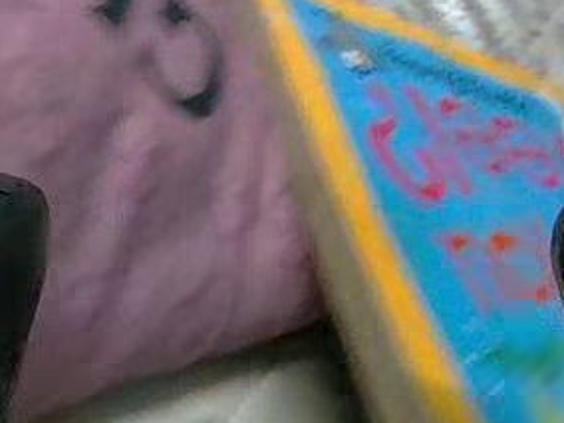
**The surface at (227, 302) — depth?**
6 inches

**The surface at (78, 108) — depth?**
5 inches

**The surface at (132, 253) — depth?**
5 inches

**The surface at (124, 400) — depth?**
6 inches

**The surface at (517, 249) — depth?**
7 inches

**The surface at (26, 78) — depth?**
5 inches

**At what distance from the camera does the surface at (370, 255) appear?**
6 inches

